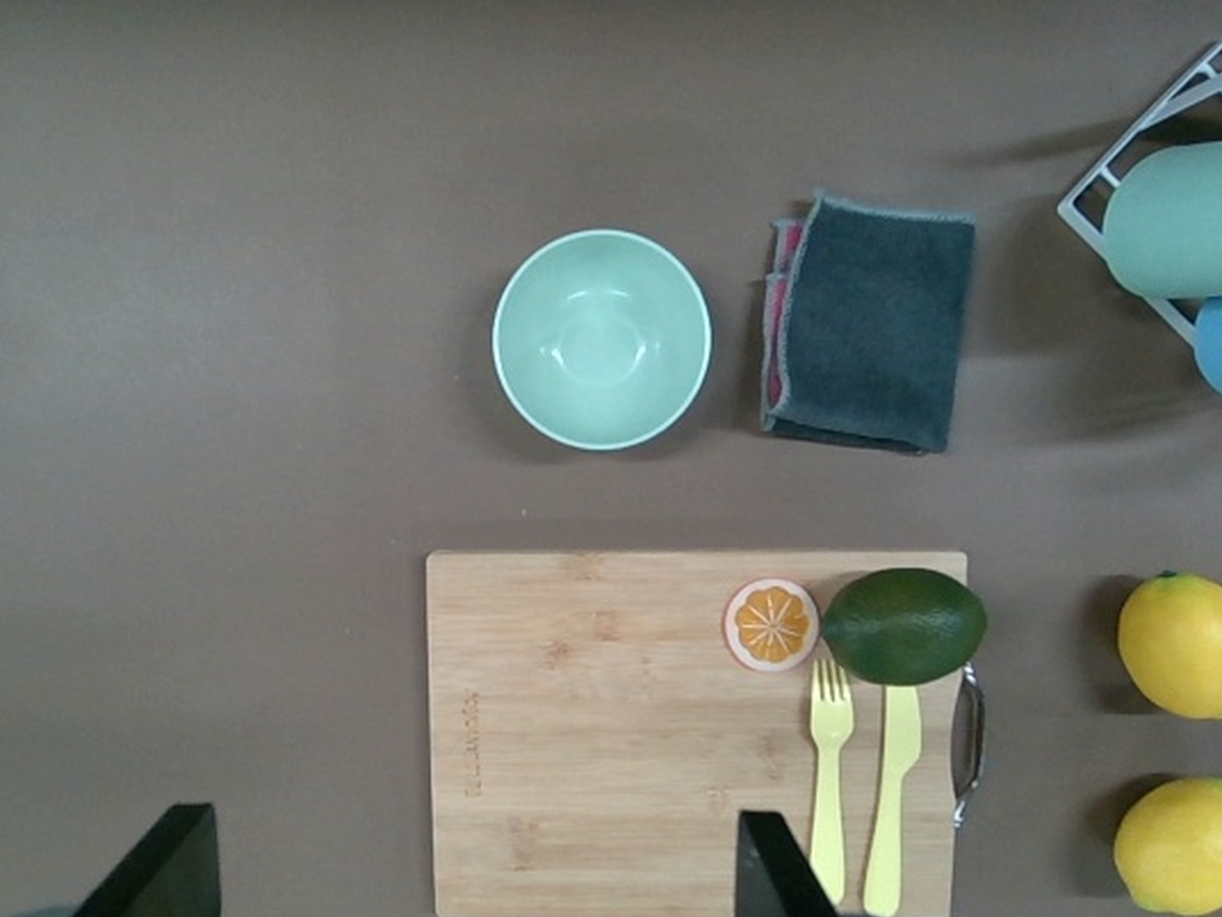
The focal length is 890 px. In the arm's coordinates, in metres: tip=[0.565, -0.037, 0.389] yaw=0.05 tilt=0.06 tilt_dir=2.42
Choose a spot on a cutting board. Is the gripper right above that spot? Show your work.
Cutting board: at (607, 740)
Going straight down, the gripper lands at: (546, 561)
Error right in the image ≈ 0.037 m
Error up in the image ≈ -0.113 m
Image right, in the arm's axes = (cos(yaw), sin(yaw)) = (cos(0.05), sin(0.05)) = (0.999, 0.050)
Image up, in the arm's axes = (-sin(yaw), cos(yaw)) = (-0.050, 0.999)
Move = error right × image right + error up × image up = 0.037 × (0.999, 0.050) + (-0.113) × (-0.050, 0.999) = (0.043, -0.111) m
Goal = tip + move = (0.565, -0.037) + (0.043, -0.111) = (0.608, -0.148) m
Length of the move = √(0.043² + (-0.111)²) = 0.119 m
Lined up (within 0.02 m)? 0.119 ≥ 0.02, so no
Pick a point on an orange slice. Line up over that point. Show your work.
Orange slice: at (774, 621)
Going straight down, the gripper lands at: (546, 561)
Error right in the image ≈ 0.137 m
Error up in the image ≈ -0.037 m
Image right, in the arm's axes = (cos(yaw), sin(yaw)) = (cos(0.05), sin(0.05)) = (0.999, 0.050)
Image up, in the arm's axes = (-sin(yaw), cos(yaw)) = (-0.050, 0.999)
Move = error right × image right + error up × image up = 0.137 × (0.999, 0.050) + (-0.037) × (-0.050, 0.999) = (0.139, -0.030) m
Goal = tip + move = (0.565, -0.037) + (0.139, -0.030) = (0.704, -0.067) m
Length of the move = √(0.139² + (-0.030)²) = 0.142 m
Lined up already (within 0.02 m)? 0.142 ≥ 0.02, so no
